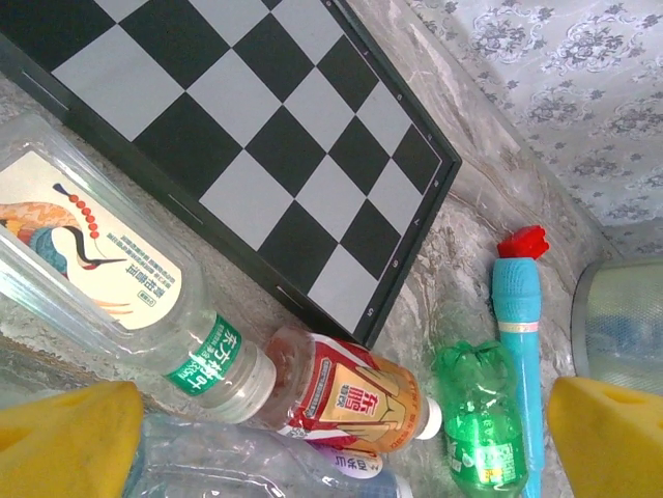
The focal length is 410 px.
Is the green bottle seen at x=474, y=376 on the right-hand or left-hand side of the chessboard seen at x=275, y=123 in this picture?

right

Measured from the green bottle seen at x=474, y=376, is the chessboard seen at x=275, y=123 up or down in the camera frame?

up

